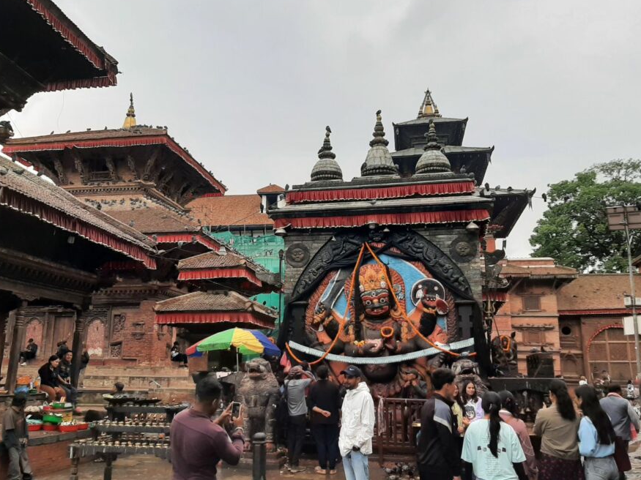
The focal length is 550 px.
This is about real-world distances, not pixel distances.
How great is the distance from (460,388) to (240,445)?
5.37 m

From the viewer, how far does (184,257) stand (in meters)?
22.9

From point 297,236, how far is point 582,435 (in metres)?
8.65

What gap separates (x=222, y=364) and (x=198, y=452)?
13.2 metres

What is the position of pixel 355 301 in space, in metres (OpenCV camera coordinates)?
(0.79, 1.39, 12.40)

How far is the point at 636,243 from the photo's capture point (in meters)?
42.0

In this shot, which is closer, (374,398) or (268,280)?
(374,398)

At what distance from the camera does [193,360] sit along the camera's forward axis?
18.6m

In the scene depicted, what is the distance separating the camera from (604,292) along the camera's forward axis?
3492cm

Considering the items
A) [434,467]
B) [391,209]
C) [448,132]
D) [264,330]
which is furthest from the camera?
[448,132]

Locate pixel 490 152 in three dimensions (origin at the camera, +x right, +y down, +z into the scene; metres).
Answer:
(9.05, -4.67, 29.53)

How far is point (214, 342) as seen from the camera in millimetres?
12619

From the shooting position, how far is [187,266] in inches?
742

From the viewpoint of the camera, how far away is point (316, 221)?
13.0 meters

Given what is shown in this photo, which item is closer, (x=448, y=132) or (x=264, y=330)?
(x=264, y=330)

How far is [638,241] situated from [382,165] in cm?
3539

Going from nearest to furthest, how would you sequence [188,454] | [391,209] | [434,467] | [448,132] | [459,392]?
[188,454] < [434,467] < [459,392] < [391,209] < [448,132]

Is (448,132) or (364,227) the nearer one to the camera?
(364,227)

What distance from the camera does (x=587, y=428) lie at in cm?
555

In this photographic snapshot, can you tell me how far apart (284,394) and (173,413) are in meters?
2.81

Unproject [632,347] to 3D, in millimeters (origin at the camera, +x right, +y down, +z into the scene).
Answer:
(18760, 6493, 33627)

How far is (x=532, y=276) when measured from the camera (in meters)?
32.7

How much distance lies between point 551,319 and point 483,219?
2391 centimetres
